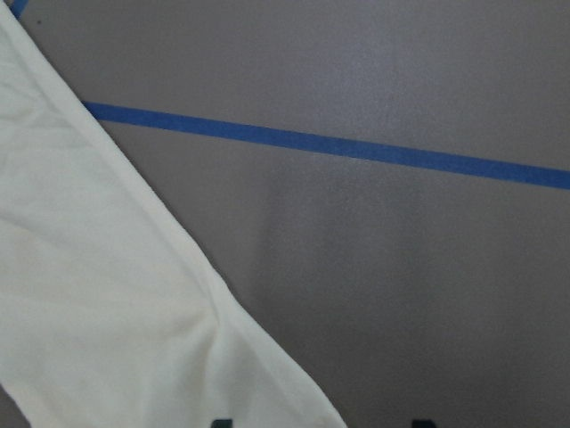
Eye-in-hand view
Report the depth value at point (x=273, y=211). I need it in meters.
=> Point (x=273, y=211) sits 0.20 m from the camera.
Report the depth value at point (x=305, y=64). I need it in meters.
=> Point (x=305, y=64) sits 0.23 m from the camera.
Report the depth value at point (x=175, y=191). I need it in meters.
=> Point (x=175, y=191) sits 0.21 m from the camera.
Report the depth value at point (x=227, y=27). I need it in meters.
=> Point (x=227, y=27) sits 0.25 m from the camera.
